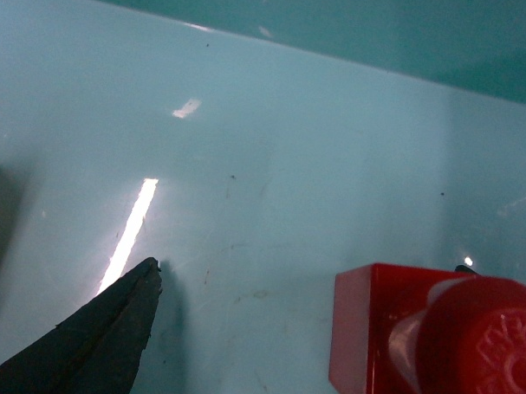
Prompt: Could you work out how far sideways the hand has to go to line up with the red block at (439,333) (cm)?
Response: right: 2.0cm

